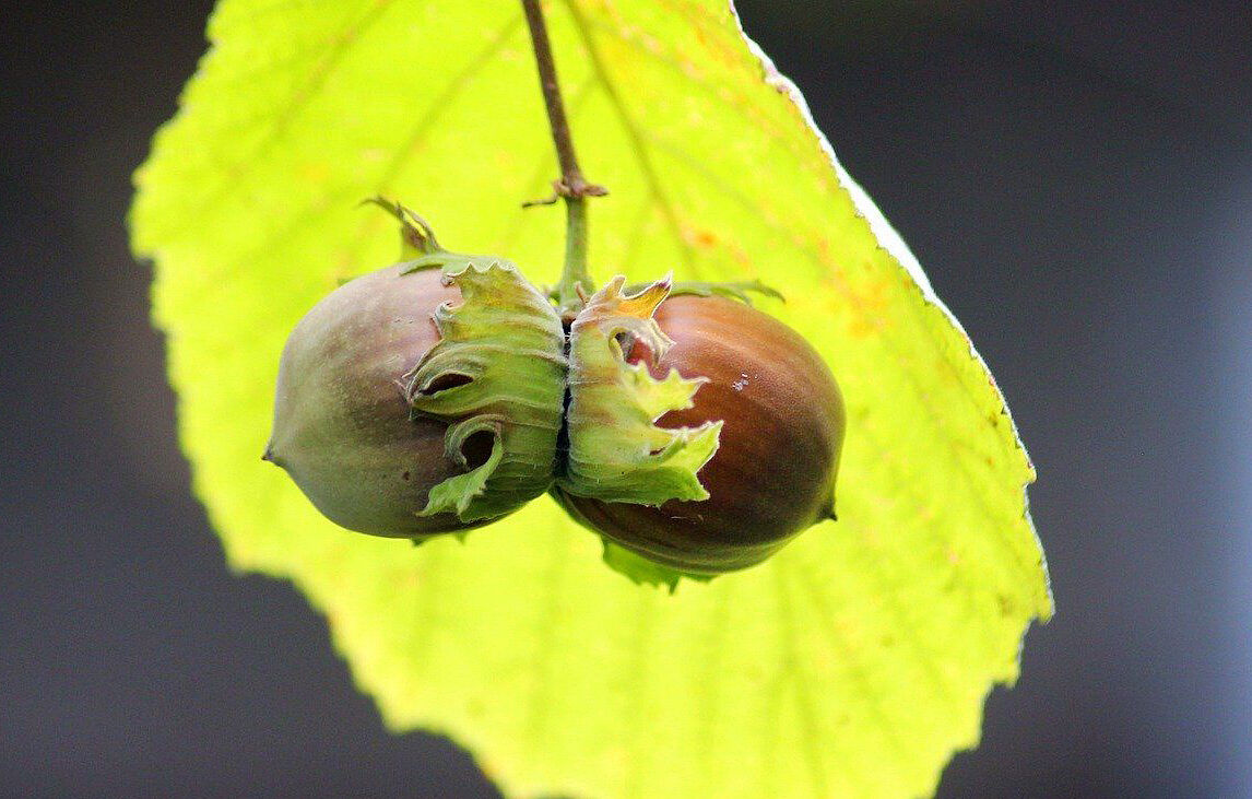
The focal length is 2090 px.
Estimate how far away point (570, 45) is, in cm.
15.7
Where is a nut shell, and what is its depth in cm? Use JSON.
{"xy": [752, 441], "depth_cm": 12.8}
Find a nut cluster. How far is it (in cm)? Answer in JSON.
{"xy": [559, 411], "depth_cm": 12.8}
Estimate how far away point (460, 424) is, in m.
0.12
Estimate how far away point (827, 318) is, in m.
0.15
